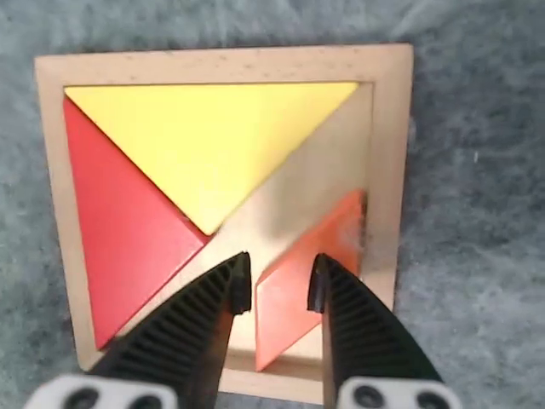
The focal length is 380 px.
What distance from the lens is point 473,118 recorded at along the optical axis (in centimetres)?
11.6

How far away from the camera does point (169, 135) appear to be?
0.454 ft

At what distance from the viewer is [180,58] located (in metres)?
0.127

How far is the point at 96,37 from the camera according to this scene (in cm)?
13.3

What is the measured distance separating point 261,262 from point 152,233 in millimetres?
44

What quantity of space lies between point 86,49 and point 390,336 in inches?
5.29

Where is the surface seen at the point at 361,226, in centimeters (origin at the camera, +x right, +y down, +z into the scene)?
(2.7, 0.7, 13.0)

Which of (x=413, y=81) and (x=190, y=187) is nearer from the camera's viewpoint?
(x=413, y=81)

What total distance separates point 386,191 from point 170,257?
85 mm

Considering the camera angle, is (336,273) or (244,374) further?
(244,374)

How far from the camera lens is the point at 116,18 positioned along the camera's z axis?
0.130 m

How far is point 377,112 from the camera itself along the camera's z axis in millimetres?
119

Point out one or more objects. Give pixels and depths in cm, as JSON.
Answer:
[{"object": "orange wooden parallelogram", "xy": [284, 328], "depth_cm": 14.4}]

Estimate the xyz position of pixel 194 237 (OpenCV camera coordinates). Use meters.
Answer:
(-0.033, 0.012, 0.146)

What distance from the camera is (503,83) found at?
0.367 ft

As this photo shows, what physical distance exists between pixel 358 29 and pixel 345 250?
71 millimetres

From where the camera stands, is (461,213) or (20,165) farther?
(20,165)

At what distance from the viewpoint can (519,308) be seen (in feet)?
0.415
